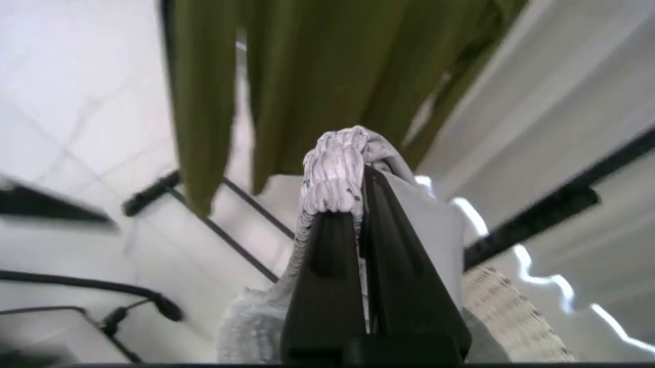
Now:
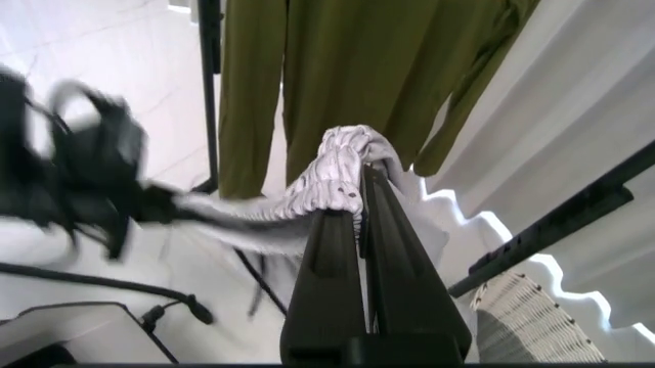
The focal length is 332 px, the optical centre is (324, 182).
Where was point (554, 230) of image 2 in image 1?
[523, 229]
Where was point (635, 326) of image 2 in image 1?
[592, 307]
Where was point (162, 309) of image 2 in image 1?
[125, 311]
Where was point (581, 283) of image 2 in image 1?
[547, 268]
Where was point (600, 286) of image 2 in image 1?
[564, 271]
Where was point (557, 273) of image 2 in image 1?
[525, 259]
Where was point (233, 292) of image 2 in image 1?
[204, 287]
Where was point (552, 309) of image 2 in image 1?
[519, 301]
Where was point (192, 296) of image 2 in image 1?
[159, 295]
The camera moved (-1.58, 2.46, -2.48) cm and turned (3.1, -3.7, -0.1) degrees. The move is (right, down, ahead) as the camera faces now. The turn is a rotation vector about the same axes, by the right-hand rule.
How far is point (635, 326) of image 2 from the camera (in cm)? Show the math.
In image 1: (592, 307)
Lens distortion: too large to triangulate
Estimated depth ≈ 117.4 cm
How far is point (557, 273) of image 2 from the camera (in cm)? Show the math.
In image 1: (525, 259)
Lens distortion: small
Without the rotation = (525, 259) rotated by (-3.1, 3.7, 0.1) degrees = (559, 282)
Shift in y = 282 - 273 = 9 px, too small to triangulate
Estimated depth ≈ 123.5 cm
